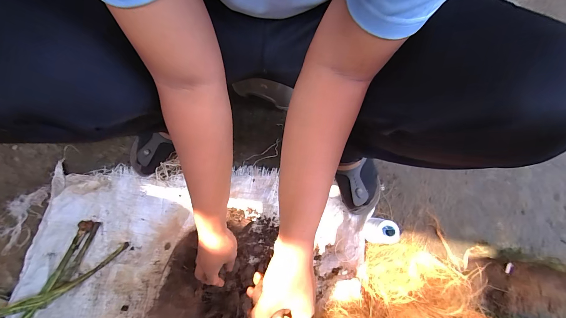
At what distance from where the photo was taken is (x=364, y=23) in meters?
0.287

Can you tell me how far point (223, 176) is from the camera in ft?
1.432

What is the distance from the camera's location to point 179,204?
0.659 meters

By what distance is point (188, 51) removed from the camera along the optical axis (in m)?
0.307

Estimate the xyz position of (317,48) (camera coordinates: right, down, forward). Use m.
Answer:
(0.045, -0.146, 0.350)

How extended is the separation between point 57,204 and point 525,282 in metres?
1.279

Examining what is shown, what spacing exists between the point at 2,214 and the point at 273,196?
0.681 m

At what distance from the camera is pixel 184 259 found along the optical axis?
0.629 metres

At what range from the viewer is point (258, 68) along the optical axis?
17.59 inches

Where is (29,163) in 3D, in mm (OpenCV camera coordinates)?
(-658, 13, 661)

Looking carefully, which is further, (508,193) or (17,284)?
(508,193)

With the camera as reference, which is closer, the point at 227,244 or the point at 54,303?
the point at 227,244

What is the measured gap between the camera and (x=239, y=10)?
369mm

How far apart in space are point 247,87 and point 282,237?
0.421 metres

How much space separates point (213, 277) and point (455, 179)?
2.126 ft

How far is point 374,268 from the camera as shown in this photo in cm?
62.8

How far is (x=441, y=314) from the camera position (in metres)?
0.550

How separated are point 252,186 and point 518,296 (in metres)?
0.818

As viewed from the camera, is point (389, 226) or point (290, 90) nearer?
point (389, 226)

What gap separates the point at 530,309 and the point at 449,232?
1.273 feet

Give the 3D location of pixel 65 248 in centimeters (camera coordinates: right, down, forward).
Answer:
(-54.5, 22.3, 63.9)

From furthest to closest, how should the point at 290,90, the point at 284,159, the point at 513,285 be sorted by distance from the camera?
the point at 513,285 > the point at 290,90 > the point at 284,159

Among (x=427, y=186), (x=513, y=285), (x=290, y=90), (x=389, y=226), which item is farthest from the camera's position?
(x=513, y=285)
